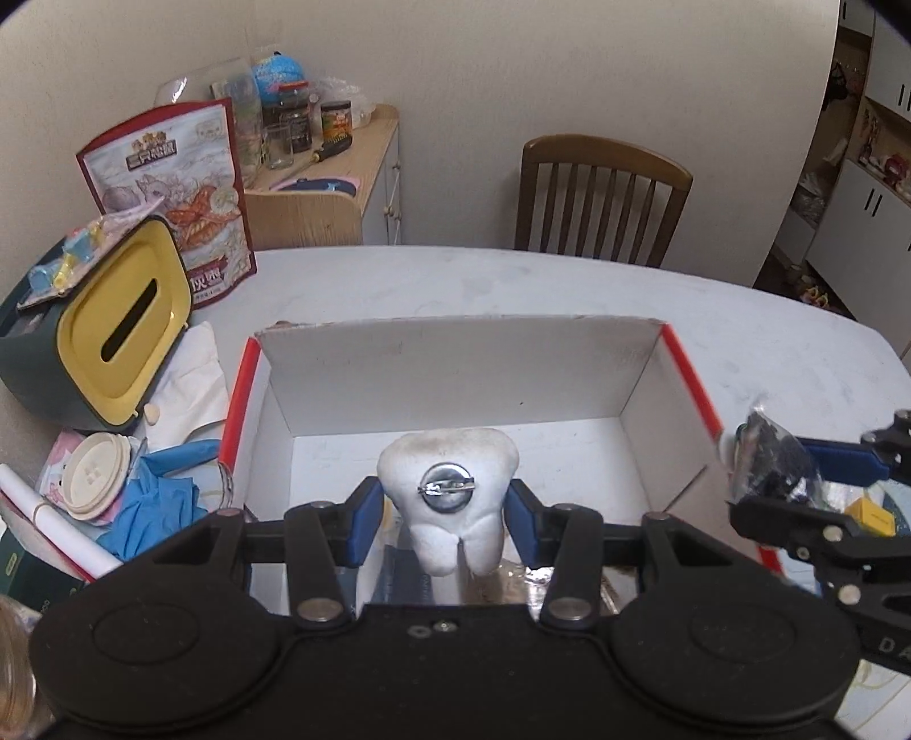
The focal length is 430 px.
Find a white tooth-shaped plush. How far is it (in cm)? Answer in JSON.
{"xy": [450, 490], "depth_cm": 13.8}
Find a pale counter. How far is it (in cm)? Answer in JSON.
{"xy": [769, 342], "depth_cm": 42.9}
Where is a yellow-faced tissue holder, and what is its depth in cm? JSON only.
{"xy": [109, 336], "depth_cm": 26.3}
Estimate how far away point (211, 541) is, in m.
0.08
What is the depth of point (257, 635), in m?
0.05
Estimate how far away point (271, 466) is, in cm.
25.2
